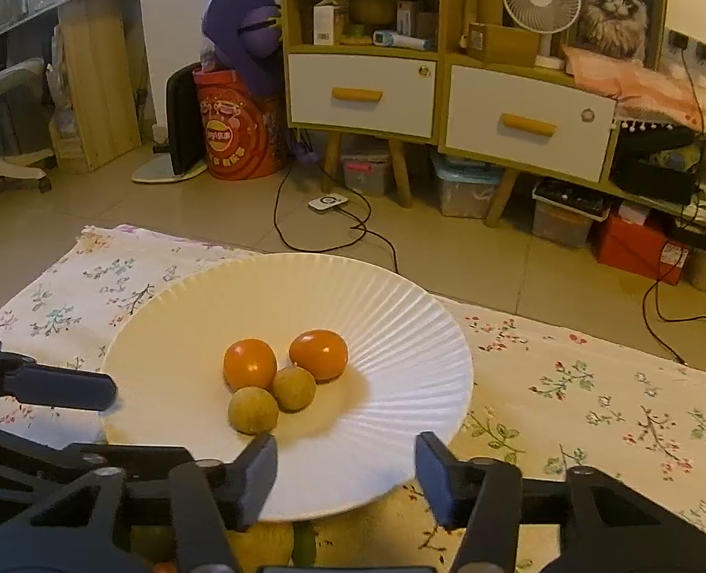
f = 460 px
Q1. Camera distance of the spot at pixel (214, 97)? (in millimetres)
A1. 1177 millimetres

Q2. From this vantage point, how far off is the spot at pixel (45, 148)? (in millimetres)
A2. 1554 millimetres

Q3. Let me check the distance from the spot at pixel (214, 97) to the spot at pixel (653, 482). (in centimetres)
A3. 129.9 centimetres

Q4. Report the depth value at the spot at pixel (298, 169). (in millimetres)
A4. 1355 millimetres

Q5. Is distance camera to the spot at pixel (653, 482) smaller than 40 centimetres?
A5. Yes

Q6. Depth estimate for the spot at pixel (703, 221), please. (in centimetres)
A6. 77.4 centimetres

